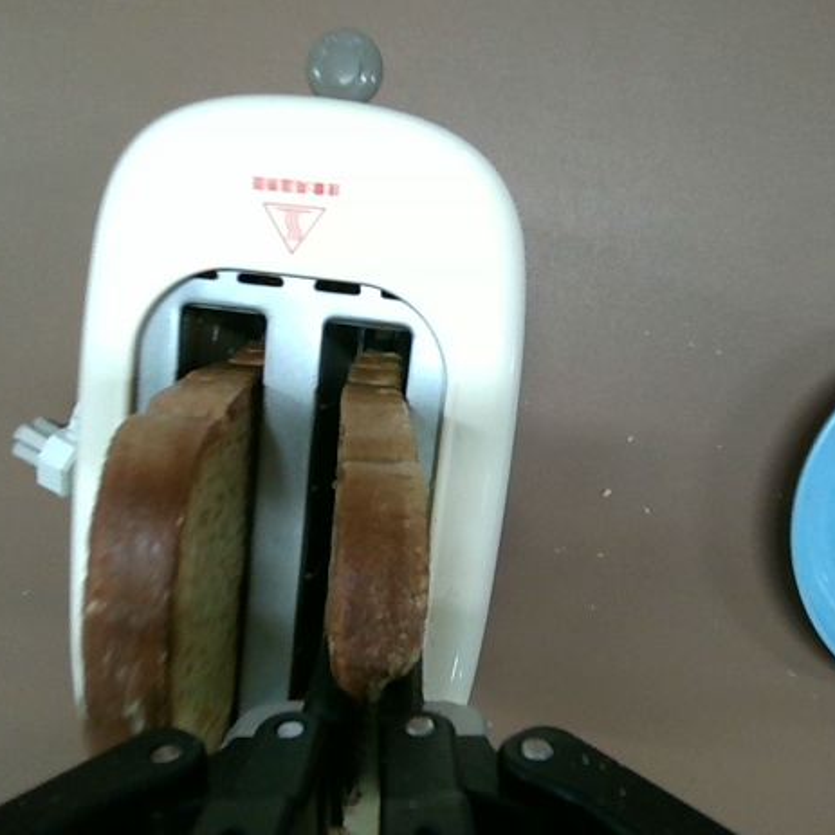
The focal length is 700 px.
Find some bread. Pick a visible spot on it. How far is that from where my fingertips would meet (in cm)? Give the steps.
Where the fingertips would meet: pixel (371, 674), depth ≈ 16.4 cm
Bread: pixel (379, 563), depth ≈ 12.6 cm
Forward = object depth - fingertip depth = 12.6 - 16.4 = -3.8 cm
Right of the fingertips ≈ 0.4 cm
Down from the fingertips ≈ -3.5 cm
Distance = √(forward² + right² + down²) = √((-3.8)² + 0.4² + (-3.5)²) = 5.2 cm
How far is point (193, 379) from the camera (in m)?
0.192
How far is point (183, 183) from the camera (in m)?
0.188
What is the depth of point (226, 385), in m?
0.191
